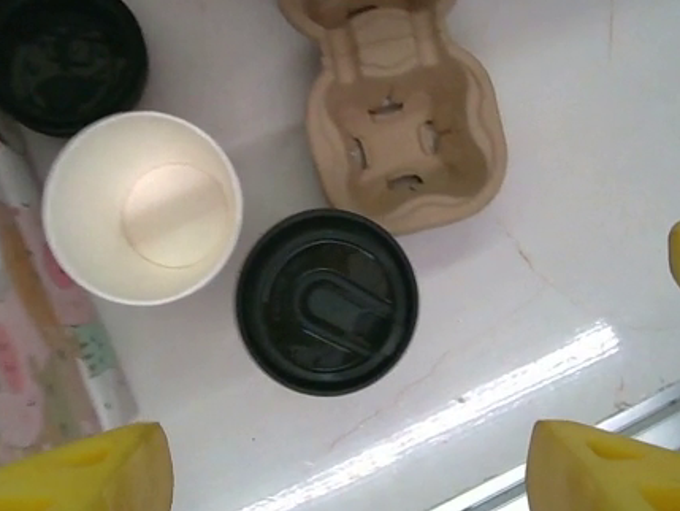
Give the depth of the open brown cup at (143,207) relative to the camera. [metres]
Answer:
about 0.363 metres
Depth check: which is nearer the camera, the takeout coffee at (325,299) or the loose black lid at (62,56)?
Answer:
the takeout coffee
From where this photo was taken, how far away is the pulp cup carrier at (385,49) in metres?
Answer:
about 0.340 metres
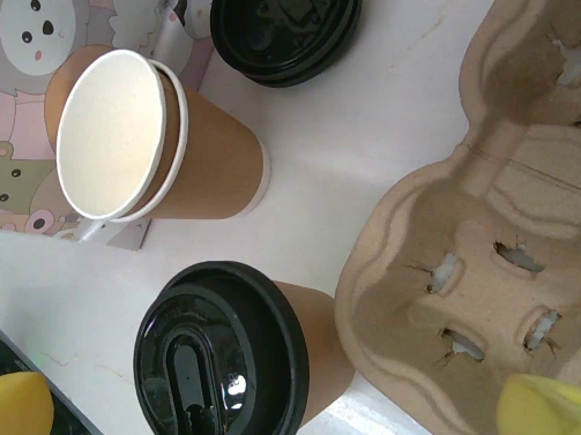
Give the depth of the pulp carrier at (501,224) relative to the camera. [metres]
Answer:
about 0.188 metres
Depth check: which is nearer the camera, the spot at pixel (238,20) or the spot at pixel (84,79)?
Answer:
the spot at pixel (84,79)
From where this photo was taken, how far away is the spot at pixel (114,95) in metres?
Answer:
about 0.227 metres
